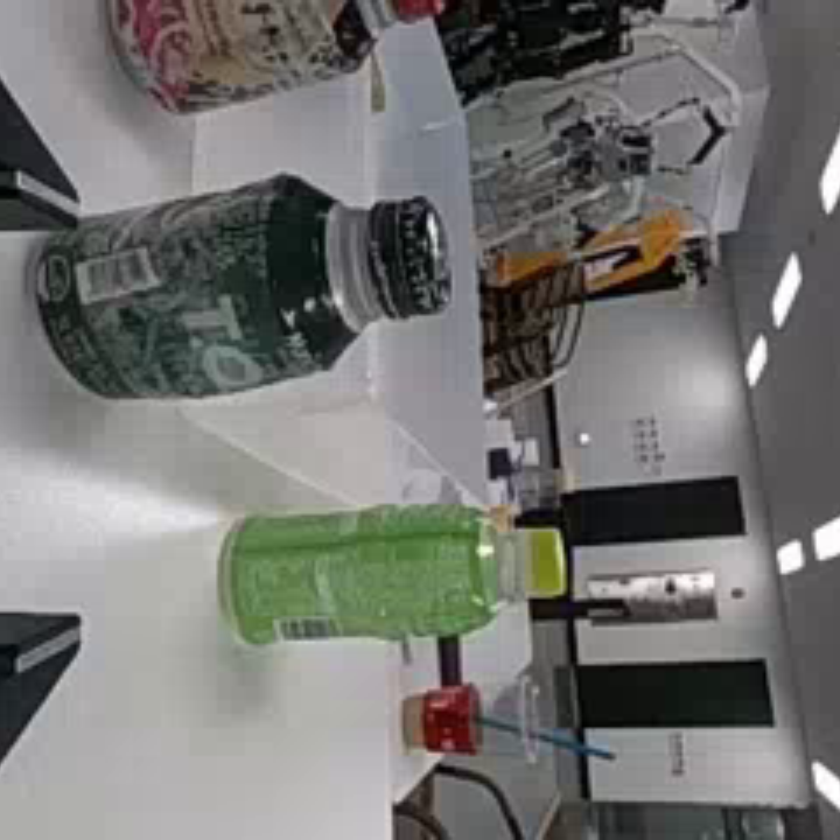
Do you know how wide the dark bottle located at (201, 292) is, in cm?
approximately 6.2 centimetres
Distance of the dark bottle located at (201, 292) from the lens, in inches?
approximately 9.0 inches
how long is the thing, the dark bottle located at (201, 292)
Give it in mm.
approximately 137 millimetres
